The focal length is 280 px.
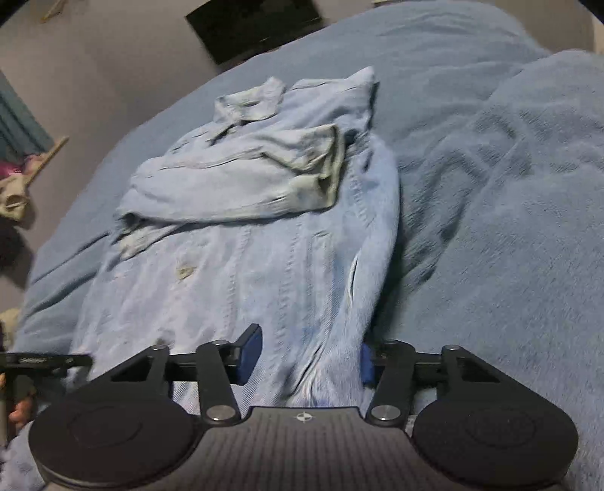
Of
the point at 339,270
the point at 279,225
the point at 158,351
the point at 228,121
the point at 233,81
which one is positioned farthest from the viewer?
the point at 233,81

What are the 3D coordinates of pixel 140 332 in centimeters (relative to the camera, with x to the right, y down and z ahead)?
(-19.9, 8.1, 28.4)

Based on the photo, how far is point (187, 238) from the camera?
0.338 metres

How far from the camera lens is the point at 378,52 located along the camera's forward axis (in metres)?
0.458

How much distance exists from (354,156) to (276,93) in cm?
30.3

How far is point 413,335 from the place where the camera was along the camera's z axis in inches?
6.72

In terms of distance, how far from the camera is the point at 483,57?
1.037 feet

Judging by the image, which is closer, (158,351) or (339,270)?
(158,351)

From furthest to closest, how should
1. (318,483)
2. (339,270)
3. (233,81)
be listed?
1. (233,81)
2. (339,270)
3. (318,483)

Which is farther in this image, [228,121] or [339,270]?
[228,121]

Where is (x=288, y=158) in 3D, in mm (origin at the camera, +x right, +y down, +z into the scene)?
(-21, -123, 307)

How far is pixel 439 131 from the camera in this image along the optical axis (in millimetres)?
288

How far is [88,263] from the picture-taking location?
1.399ft

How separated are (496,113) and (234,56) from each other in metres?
1.758

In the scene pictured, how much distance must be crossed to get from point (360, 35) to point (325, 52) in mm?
122

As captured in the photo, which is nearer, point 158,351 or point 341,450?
point 341,450

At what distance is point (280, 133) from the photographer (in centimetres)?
32.4

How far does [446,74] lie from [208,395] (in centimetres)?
50.2

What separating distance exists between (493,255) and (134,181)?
60.4 centimetres

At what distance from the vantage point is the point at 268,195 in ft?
1.012

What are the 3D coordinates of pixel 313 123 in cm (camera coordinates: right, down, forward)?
(1.0, -18.8, 34.0)

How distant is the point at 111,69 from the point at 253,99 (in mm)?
2046

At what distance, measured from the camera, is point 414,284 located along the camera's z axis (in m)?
0.195
